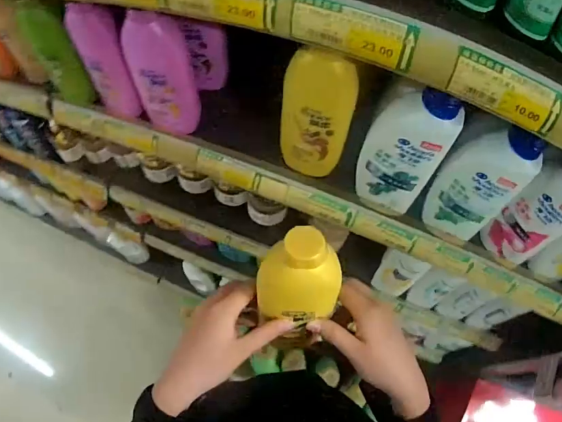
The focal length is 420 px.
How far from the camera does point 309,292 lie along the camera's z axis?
0.34 m

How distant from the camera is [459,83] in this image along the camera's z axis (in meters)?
0.27

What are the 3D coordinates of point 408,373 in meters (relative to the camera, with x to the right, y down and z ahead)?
(0.126, 0.147, 0.360)

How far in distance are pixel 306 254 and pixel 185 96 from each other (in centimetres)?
26.8

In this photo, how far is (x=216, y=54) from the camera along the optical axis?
508mm

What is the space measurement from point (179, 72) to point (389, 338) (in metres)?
0.35

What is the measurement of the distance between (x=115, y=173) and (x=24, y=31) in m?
0.39

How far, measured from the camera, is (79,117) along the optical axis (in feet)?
1.83

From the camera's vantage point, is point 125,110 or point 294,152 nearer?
point 294,152

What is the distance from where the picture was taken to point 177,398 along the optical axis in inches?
13.39

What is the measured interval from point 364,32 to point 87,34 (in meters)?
0.31

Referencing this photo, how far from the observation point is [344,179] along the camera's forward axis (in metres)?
0.49

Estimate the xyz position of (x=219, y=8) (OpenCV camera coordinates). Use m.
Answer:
(-0.041, -0.153, 0.288)

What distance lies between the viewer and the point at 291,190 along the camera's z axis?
521mm

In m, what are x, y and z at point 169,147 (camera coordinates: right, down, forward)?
(-0.146, -0.085, 0.538)

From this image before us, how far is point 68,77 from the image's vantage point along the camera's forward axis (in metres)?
0.50

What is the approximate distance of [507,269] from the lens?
18.85 inches

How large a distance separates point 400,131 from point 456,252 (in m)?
0.20

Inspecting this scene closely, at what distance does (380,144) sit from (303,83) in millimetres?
96
